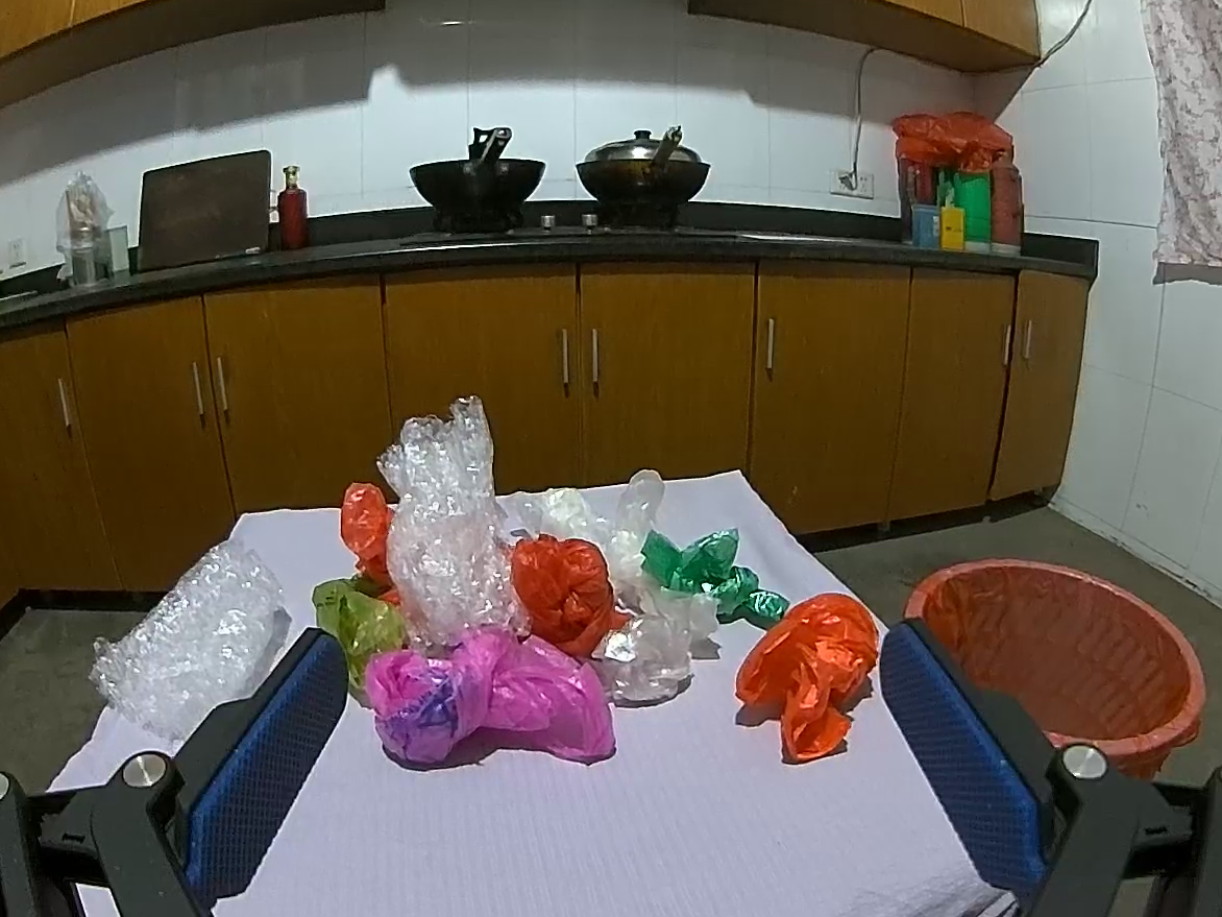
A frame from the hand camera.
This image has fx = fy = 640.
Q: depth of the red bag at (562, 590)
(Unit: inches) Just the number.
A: 14.9
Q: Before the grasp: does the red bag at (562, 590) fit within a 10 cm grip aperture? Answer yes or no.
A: yes
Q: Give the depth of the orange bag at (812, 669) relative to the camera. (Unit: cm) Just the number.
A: 33.3
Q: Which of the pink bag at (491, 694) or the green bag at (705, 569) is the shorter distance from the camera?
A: pink bag
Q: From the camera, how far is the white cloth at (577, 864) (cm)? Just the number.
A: 26.4
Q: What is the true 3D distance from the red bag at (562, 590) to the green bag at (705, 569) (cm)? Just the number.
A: 12.9
